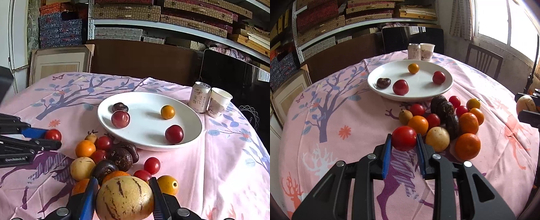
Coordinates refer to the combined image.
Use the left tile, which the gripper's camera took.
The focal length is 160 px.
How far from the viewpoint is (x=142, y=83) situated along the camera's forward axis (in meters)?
0.66

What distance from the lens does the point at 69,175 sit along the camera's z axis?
240 millimetres

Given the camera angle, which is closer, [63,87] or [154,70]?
[63,87]

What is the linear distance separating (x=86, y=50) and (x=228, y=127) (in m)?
1.20

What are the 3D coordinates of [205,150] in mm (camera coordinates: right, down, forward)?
(163, 86, 337)

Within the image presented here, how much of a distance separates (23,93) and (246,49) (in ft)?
5.00

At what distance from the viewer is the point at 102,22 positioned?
3.954 feet

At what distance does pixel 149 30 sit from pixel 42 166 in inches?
52.76

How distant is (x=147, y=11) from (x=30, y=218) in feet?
4.40

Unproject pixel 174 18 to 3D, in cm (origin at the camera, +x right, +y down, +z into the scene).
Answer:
(31.2, -72.1, 109.2)

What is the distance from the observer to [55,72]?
1.32m

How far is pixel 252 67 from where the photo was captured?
3.232ft

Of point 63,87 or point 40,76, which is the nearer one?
point 63,87

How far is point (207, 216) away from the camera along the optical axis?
19.0cm

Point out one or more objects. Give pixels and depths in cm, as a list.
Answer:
- striped pepino melon (124,203): 8.2 cm

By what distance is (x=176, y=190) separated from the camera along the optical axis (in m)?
0.21

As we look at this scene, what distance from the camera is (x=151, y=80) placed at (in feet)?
2.41

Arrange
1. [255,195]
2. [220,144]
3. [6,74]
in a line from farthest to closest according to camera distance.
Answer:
1. [220,144]
2. [255,195]
3. [6,74]
